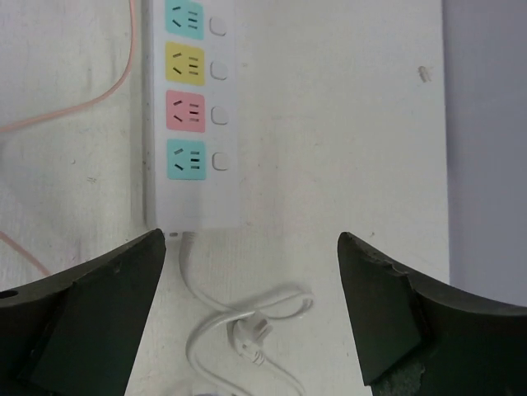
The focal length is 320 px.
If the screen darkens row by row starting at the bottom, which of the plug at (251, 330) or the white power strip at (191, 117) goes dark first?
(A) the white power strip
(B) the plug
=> B
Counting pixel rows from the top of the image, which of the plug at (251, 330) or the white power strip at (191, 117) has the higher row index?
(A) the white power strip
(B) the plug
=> B
